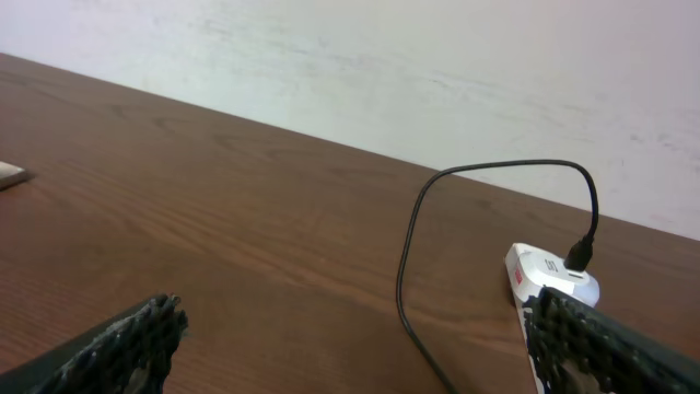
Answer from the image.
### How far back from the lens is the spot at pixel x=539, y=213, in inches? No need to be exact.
21

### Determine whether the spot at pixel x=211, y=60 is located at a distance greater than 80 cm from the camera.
No

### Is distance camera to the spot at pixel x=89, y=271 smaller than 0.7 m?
Yes

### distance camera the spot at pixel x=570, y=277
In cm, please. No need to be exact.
32

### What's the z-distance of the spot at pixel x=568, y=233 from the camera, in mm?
485

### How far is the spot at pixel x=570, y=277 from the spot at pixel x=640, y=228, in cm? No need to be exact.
34

